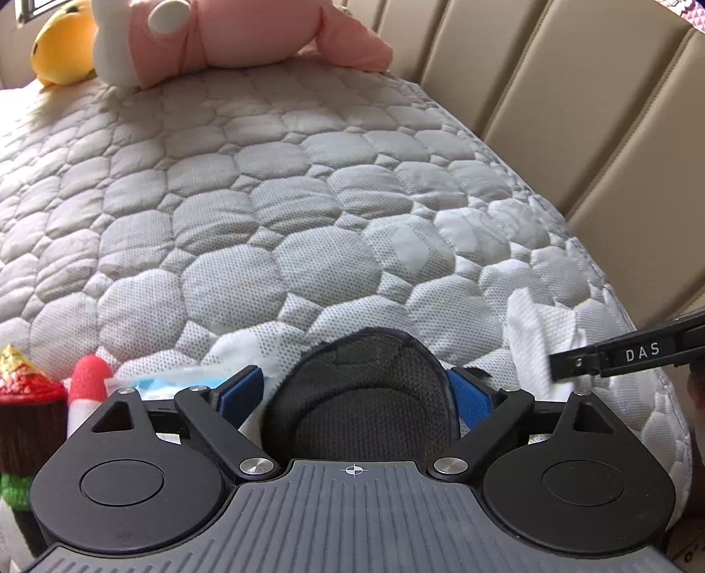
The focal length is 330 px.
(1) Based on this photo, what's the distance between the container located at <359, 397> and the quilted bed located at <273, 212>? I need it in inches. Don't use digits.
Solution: Seven inches
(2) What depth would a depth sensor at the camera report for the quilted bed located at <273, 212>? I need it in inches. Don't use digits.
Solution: Ten inches
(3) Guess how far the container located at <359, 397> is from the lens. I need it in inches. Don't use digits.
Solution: Six inches
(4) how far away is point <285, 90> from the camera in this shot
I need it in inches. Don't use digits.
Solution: Fifteen inches
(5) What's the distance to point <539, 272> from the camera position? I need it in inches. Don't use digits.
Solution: Eleven inches
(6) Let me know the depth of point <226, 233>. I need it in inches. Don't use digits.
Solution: Nine inches
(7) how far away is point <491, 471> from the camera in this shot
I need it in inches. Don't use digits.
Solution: Two inches
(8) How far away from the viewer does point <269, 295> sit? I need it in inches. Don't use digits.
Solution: Eight inches
